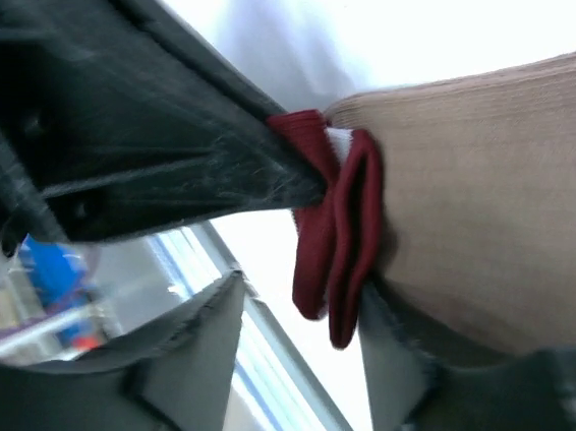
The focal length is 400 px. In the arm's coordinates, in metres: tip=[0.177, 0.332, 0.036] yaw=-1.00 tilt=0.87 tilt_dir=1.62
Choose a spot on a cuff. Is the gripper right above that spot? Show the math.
Cuff: at (337, 232)
Where the gripper would land: (299, 276)
Gap right in the picture ≈ 0.015 m
Gap up in the picture ≈ 0.024 m
Picture right, in the arm's axes = (cos(yaw), sin(yaw)) = (cos(-1.00), sin(-1.00)) = (0.540, -0.841)
Picture up, in the arm's axes = (-sin(yaw), cos(yaw)) = (0.841, 0.540)
Move = gap right * picture right + gap up * picture up = 0.015 * (0.540, -0.841) + 0.024 * (0.841, 0.540) = (0.028, 0.000) m
Goal = tip + move = (0.177, 0.332) + (0.028, 0.000) = (0.205, 0.332) m
Distance to move = sqrt(0.028^2 + 0.000^2) = 0.028 m
Lined up (within 0.02 m)? 0.028 >= 0.02, so no
